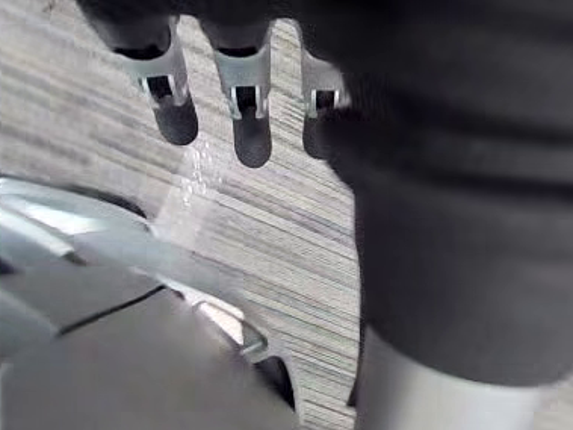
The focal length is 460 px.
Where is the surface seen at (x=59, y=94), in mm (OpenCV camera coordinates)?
(-271, -144, 559)

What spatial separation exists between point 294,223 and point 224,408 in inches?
19.06

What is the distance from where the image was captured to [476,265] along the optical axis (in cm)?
5.9

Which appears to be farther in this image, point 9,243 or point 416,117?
point 9,243

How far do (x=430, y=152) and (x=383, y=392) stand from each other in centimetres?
4.3

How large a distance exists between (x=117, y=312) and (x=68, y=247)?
1.28 inches

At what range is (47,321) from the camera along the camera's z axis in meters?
0.109

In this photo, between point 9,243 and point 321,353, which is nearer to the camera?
point 9,243

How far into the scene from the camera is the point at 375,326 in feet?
0.243

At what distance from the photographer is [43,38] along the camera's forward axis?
0.560 metres

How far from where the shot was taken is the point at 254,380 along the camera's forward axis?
159mm

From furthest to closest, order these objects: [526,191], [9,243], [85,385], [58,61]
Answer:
[58,61]
[9,243]
[85,385]
[526,191]

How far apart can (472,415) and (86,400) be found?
7.4cm

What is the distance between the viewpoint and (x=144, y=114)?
0.582m

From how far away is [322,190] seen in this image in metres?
0.624

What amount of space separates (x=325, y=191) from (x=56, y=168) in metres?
0.334

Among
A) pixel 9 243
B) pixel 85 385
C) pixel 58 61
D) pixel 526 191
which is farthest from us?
pixel 58 61

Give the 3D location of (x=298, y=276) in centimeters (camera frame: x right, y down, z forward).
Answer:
(1.7, 8.2, 60.5)

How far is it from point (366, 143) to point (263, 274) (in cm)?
54.2

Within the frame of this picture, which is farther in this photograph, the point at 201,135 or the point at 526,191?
the point at 201,135

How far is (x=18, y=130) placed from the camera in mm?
546

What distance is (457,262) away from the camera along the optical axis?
6.0 centimetres

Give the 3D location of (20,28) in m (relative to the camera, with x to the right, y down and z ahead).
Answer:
(-0.316, -0.222, 0.556)
